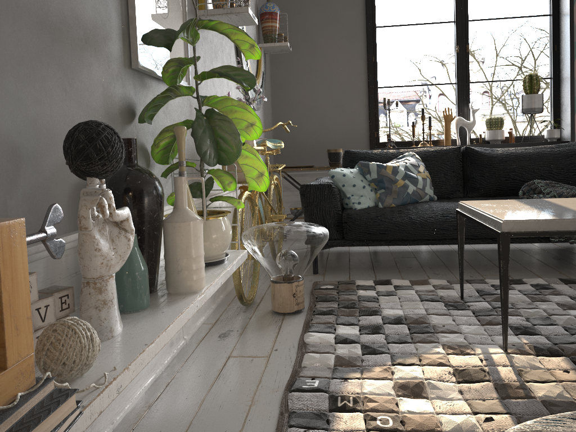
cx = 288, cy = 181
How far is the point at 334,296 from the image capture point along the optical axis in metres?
2.60

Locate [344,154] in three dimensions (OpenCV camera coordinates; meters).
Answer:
(0.42, -0.20, 3.74)

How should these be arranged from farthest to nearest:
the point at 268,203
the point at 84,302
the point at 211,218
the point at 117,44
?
the point at 268,203, the point at 211,218, the point at 117,44, the point at 84,302

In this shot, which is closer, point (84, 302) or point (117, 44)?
point (84, 302)

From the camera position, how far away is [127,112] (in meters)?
1.67

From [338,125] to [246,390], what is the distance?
3.40 metres

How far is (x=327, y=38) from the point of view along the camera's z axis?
4.73 meters

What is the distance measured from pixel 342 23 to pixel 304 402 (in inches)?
153

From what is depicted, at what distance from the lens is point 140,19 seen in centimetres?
175

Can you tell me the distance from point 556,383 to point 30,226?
159 centimetres

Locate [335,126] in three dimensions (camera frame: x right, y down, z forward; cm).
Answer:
(46, -53, 477)

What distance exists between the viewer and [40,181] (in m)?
1.18

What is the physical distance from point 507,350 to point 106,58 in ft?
5.62

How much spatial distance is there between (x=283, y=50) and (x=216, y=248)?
9.77ft

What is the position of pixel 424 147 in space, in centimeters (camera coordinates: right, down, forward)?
(129, -33, 468)

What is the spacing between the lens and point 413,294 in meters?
2.58

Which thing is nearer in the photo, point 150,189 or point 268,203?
point 150,189

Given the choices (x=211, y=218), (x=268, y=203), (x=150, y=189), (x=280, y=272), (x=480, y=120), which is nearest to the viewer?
(x=150, y=189)

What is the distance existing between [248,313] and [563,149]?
8.38 ft

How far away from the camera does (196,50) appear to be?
2.48m

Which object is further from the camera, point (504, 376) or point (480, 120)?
point (480, 120)

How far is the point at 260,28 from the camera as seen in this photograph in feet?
14.5

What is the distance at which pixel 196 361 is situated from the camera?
6.22ft
